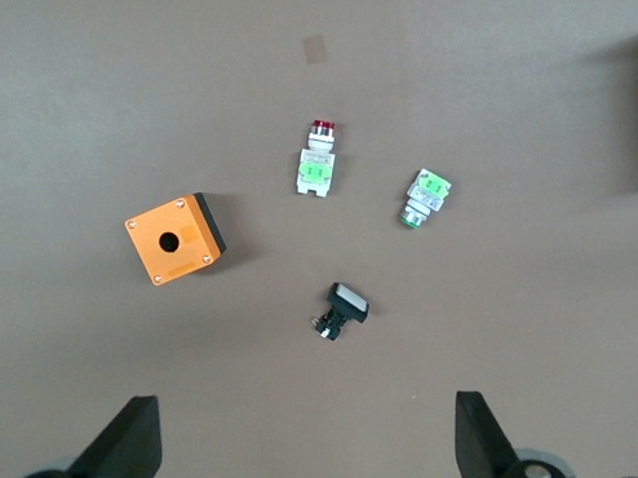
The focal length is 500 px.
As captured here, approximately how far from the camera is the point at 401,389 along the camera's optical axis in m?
0.626

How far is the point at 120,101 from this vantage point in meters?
0.573

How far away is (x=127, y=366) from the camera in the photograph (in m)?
0.636

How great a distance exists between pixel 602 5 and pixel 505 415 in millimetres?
498

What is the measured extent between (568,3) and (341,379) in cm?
51.1

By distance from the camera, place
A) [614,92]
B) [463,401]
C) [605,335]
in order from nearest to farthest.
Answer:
[463,401] < [614,92] < [605,335]

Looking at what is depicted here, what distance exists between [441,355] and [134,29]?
0.523 m

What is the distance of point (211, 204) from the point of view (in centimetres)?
59.2

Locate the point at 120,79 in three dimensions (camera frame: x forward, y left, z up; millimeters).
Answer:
(568, 224, 181)

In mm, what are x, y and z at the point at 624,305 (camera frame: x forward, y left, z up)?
(592, -372, -81)

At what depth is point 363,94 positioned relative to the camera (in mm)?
559

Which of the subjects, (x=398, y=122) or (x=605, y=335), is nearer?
(x=398, y=122)

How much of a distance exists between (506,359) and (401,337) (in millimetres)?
134

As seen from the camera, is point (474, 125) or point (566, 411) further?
point (566, 411)

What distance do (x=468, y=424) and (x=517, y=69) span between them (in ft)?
1.680

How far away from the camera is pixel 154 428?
151 millimetres

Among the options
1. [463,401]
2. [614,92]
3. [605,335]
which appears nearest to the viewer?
[463,401]

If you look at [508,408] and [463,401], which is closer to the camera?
[463,401]

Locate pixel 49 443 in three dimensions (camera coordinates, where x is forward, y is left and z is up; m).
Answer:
(0.661, 0.342, -0.260)

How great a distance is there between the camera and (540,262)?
587 millimetres

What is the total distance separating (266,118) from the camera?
0.569 meters

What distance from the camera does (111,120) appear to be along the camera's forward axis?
0.578m

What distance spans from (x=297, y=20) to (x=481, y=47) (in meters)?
0.207
